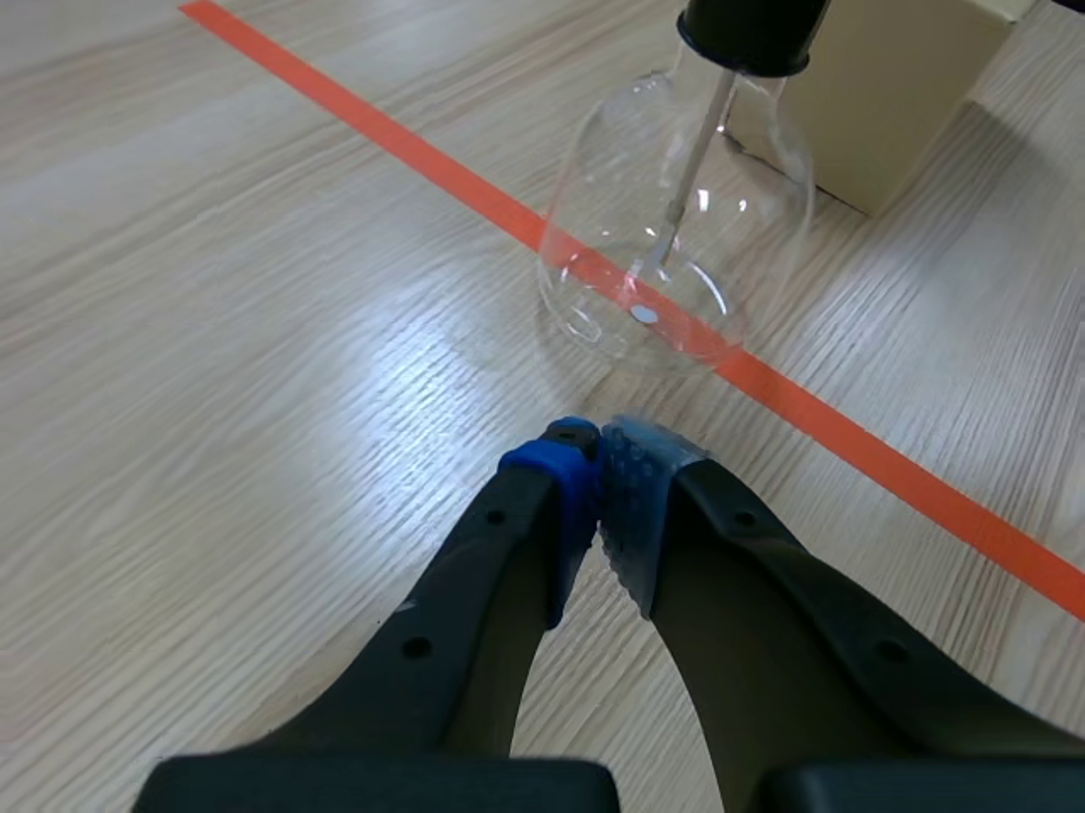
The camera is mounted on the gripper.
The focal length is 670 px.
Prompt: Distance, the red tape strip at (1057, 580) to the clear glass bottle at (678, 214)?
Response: In the real scene, the red tape strip at (1057, 580) and the clear glass bottle at (678, 214) are separated by 7.6 in, point to point.

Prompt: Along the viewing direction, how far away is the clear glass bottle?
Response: The distance between the lens and the clear glass bottle is 8.3 in.

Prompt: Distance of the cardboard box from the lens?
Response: The depth of the cardboard box is 12.0 in.

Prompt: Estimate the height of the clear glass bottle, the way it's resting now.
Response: In this pose, the height of the clear glass bottle is 4.3 in.

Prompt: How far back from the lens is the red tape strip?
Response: The scene depth at the red tape strip is 9.5 in.

